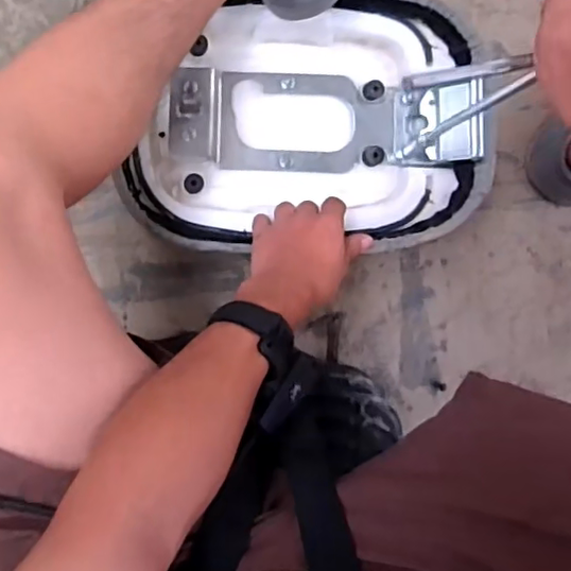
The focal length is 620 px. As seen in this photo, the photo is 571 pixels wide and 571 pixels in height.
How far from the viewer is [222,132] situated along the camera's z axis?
0.614 meters

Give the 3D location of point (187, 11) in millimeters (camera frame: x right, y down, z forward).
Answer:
(-79, -215, 462)

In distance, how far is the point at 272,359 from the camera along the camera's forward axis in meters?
0.450

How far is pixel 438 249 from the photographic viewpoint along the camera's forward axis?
0.742 metres

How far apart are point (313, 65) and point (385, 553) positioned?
445mm

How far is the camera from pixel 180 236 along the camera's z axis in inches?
23.00

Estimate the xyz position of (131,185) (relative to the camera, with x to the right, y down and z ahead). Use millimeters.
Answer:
(-155, -100, 583)

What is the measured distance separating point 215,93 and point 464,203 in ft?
0.846

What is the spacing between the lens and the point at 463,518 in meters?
0.433

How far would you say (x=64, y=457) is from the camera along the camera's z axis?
375 mm

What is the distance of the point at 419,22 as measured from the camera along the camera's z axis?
2.051 ft

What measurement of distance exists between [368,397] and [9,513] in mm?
373

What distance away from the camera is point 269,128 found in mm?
624

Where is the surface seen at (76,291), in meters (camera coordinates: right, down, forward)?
(-0.137, 0.003, 0.382)

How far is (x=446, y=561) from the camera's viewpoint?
0.426 meters
